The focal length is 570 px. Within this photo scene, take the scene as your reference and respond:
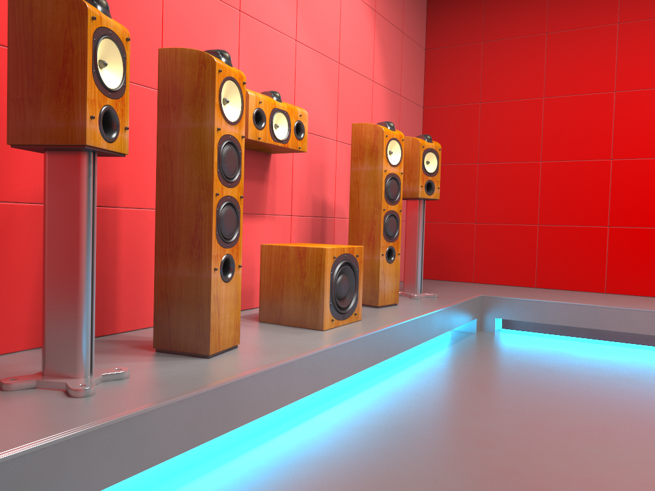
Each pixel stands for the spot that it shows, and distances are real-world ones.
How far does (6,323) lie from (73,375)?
50 centimetres

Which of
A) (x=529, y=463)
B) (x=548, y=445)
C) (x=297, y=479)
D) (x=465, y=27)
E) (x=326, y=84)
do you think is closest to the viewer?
(x=297, y=479)

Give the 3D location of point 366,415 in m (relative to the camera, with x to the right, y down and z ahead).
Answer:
(0.15, 0.64, 2.12)

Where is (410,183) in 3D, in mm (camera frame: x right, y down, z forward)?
(531, -400, 3635)

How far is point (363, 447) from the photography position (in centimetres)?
182

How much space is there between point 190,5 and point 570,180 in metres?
3.14

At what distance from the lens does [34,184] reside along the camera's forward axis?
6.33 feet

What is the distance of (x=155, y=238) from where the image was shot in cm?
195

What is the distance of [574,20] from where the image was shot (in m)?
4.33

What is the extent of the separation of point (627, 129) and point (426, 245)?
5.80 ft

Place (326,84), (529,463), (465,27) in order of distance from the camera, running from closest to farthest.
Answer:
(529,463)
(326,84)
(465,27)

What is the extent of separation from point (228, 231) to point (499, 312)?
249 centimetres

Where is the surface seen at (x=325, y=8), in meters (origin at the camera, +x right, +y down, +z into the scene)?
(-0.01, -1.46, 3.49)

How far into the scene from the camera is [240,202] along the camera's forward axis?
2040 millimetres

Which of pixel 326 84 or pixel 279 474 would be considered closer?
pixel 279 474

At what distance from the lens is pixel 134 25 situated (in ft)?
7.40

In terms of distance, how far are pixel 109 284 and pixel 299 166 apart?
144 cm

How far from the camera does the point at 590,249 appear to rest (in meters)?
4.30

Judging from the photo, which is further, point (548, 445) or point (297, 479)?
point (548, 445)

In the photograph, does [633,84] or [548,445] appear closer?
[548,445]

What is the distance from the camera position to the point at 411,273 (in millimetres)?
3723

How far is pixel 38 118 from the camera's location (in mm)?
1454

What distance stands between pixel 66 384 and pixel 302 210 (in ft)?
6.68
